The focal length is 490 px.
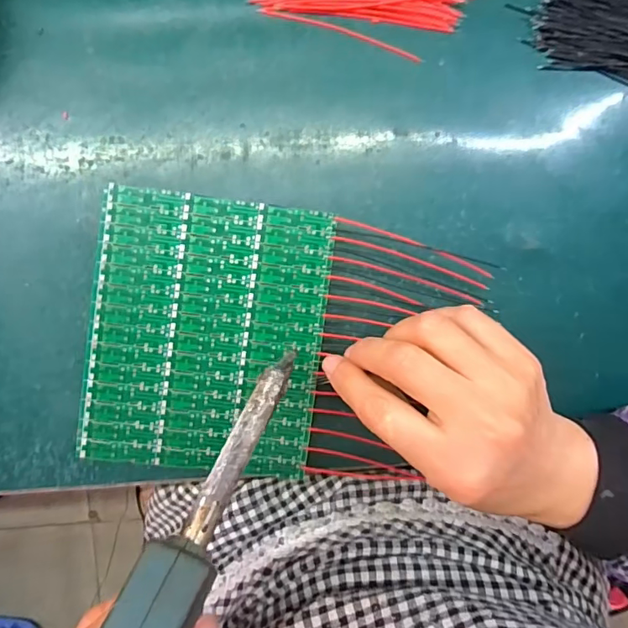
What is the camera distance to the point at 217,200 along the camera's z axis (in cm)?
26.5

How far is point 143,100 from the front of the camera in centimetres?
27.0

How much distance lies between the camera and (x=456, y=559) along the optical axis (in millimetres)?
319

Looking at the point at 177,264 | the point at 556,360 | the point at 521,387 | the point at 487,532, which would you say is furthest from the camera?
the point at 487,532

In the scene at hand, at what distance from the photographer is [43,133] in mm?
268

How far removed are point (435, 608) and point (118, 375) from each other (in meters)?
0.21

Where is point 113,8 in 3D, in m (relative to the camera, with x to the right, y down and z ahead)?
(-0.109, -0.166, 0.265)

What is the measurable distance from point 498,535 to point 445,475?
0.569 ft

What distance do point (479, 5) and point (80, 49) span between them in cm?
22.4

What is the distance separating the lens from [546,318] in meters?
0.29

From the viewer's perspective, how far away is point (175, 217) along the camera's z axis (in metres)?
0.26

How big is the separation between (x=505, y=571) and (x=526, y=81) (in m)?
0.31

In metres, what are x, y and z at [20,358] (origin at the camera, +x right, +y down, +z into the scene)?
(-0.166, 0.025, 0.276)

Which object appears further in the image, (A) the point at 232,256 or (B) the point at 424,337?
(A) the point at 232,256

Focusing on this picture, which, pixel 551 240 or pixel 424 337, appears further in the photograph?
pixel 551 240

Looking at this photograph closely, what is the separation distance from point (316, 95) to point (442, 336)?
0.517ft

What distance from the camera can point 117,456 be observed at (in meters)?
0.27

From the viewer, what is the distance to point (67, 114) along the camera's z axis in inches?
10.58

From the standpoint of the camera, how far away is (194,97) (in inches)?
10.74

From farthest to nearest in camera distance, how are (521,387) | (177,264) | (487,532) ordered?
(487,532) → (177,264) → (521,387)

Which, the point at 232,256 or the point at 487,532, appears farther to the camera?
the point at 487,532

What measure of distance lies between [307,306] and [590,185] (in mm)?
183

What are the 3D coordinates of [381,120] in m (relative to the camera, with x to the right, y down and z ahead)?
(0.039, -0.111, 0.280)
